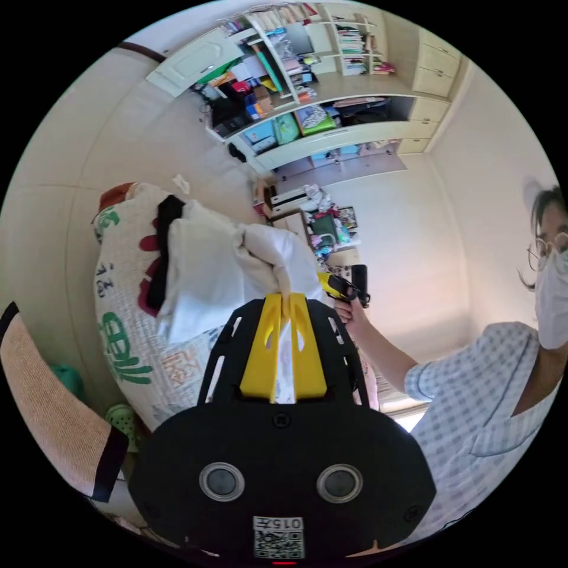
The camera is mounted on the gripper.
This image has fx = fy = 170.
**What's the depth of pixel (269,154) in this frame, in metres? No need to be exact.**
1.71

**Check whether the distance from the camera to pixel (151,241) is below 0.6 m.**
yes

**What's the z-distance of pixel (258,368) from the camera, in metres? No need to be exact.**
0.07

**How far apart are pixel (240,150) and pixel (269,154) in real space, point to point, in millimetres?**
377

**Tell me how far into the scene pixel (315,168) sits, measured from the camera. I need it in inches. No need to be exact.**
89

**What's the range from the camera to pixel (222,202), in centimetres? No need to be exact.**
127

